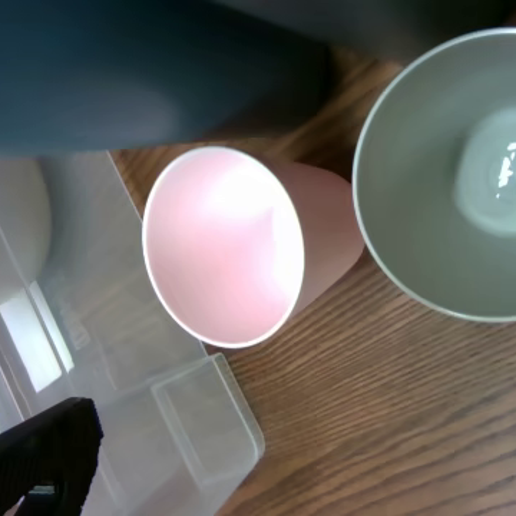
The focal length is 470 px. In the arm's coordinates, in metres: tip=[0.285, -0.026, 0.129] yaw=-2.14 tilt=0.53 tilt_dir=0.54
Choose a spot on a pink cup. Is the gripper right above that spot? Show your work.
Pink cup: at (248, 220)
Where the gripper would land: (452, 280)
Gap right in the image ≈ -0.089 m
Gap up in the image ≈ 0.025 m
Image right, in the arm's axes = (cos(yaw), sin(yaw)) = (cos(-2.14), sin(-2.14)) = (-0.539, -0.842)
Image up, in the arm's axes = (-sin(yaw), cos(yaw)) = (0.842, -0.539)
Move = gap right × image right + gap up × image up = -0.089 × (-0.539, -0.842) + 0.025 × (0.842, -0.539) = (0.069, 0.061) m
New position = tip + move = (0.285, -0.026) + (0.069, 0.061) = (0.354, 0.035) m
Distance to move = √(0.069² + 0.061²) = 0.092 m
Lined up (within 0.02 m)? 0.092 ≥ 0.02, so no
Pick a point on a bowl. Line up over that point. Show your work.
Bowl: at (506, 164)
Where the gripper would land: (452, 280)
Gap right in the image ≈ 0.019 m
Gap up in the image ≈ 0.052 m
Image right, in the arm's axes = (cos(yaw), sin(yaw)) = (cos(-2.14), sin(-2.14)) = (-0.539, -0.842)
Image up, in the arm's axes = (-sin(yaw), cos(yaw)) = (0.842, -0.539)
Move = gap right × image right + gap up × image up = 0.019 × (-0.539, -0.842) + 0.052 × (0.842, -0.539) = (0.034, -0.044) m
New position = tip + move = (0.285, -0.026) + (0.034, -0.044) = (0.319, -0.070) m
Distance to move = √(0.034² + (-0.044)²) = 0.056 m
Lined up before the move (within 0.02 m)? 0.056 ≥ 0.02, so no
